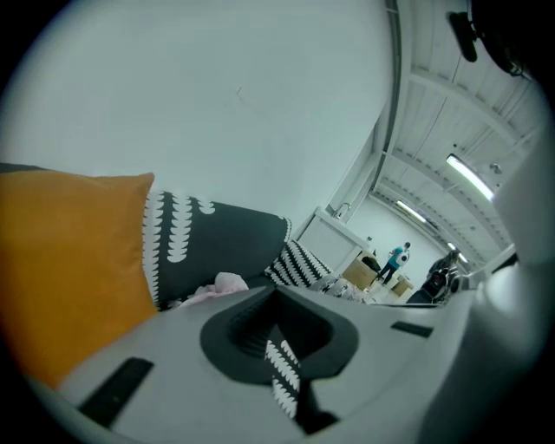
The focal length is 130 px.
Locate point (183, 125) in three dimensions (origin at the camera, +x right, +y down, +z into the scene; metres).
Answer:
(-0.194, -0.201, 0.199)

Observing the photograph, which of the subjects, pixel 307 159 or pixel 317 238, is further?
pixel 317 238

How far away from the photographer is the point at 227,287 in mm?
318

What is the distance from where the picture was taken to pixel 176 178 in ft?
0.824

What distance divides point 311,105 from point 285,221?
524mm

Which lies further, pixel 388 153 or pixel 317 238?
pixel 388 153

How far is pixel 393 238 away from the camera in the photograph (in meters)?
3.622

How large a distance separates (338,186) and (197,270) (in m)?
1.233

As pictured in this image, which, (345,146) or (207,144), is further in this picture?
(345,146)

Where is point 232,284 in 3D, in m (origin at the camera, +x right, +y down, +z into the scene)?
(-0.122, 0.171, 0.332)

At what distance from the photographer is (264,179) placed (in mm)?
458

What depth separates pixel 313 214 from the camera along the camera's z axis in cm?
106.0

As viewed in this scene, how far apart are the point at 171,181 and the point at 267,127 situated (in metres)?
0.301

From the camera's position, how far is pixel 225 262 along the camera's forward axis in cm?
40.0

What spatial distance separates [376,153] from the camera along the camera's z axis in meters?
2.159

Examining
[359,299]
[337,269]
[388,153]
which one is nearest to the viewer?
[359,299]

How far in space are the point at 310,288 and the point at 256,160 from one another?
0.601 metres

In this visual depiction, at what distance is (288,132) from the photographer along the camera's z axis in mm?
399

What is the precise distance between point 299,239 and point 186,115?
1.056 m

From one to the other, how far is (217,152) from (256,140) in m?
0.122

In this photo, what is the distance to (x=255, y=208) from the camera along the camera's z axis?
1.672 ft

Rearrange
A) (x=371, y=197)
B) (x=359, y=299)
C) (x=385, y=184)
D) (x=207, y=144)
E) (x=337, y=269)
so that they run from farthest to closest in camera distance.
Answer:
(x=371, y=197) → (x=385, y=184) → (x=337, y=269) → (x=359, y=299) → (x=207, y=144)

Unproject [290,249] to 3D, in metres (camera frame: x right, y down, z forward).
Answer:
(0.069, 0.145, 0.690)
